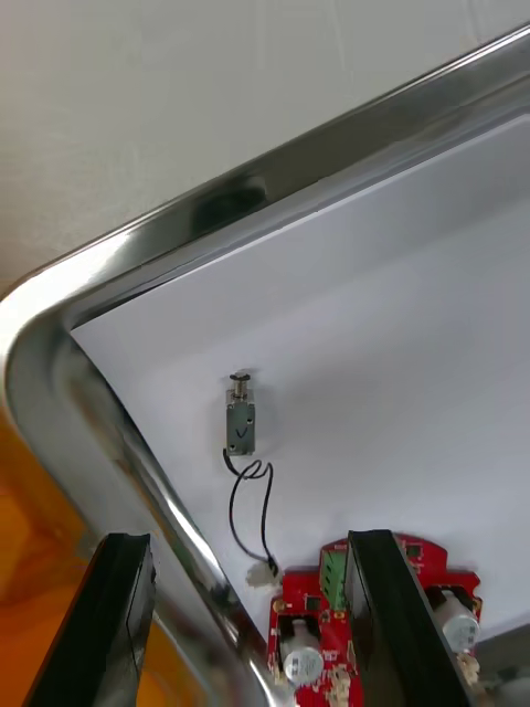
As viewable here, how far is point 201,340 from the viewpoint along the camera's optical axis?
0.490 ft

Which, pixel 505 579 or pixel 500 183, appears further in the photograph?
pixel 505 579

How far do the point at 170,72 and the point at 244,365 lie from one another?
9.5 cm

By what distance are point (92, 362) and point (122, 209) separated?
0.05m

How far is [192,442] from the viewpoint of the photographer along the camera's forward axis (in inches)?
6.33

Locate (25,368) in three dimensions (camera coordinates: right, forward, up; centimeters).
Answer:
(-6.7, 12.7, -0.8)

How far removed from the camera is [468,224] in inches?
5.68

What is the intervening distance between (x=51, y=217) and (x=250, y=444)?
0.329 ft

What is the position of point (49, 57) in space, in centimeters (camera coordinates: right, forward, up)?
(-6.1, 12.7, 8.4)

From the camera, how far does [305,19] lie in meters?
0.13

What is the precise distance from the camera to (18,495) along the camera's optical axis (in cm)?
15.7

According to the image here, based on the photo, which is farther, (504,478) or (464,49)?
(504,478)

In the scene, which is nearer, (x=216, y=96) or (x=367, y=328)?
(x=216, y=96)

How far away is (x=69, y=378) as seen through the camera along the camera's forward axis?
5.58 inches

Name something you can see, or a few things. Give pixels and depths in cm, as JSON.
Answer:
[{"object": "round red circuit board", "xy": [338, 637], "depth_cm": 18.1}]

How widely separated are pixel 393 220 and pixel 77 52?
4.30 inches

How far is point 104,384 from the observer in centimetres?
15.1

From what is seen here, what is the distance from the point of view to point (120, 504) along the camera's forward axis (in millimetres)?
150
